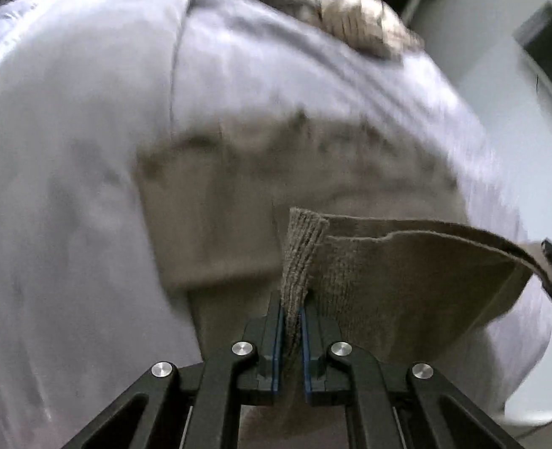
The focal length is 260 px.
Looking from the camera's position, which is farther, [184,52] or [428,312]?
[184,52]

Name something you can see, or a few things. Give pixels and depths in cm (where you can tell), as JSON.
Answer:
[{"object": "small tan knit garment", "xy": [400, 275], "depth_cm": 14.0}, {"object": "pale grey bed cover", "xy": [59, 195]}]

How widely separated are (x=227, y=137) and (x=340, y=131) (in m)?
0.166

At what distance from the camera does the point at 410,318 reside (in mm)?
147

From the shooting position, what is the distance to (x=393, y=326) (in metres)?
0.142

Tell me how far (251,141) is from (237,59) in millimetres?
187

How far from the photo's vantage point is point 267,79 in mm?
361

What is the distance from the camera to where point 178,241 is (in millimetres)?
234

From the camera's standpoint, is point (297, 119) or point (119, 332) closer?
point (119, 332)

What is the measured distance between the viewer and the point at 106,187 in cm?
21.7

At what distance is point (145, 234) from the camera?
22.4 cm

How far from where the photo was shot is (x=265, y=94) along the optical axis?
1.141ft

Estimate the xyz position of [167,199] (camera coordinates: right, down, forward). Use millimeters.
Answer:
(-109, -25, 245)

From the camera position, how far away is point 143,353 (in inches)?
7.09

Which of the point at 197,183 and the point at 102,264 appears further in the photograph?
the point at 197,183

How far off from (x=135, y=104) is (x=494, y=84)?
1.536 m

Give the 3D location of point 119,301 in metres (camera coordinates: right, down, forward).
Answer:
(-0.136, 0.066, 0.190)

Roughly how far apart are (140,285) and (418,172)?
42.4 cm
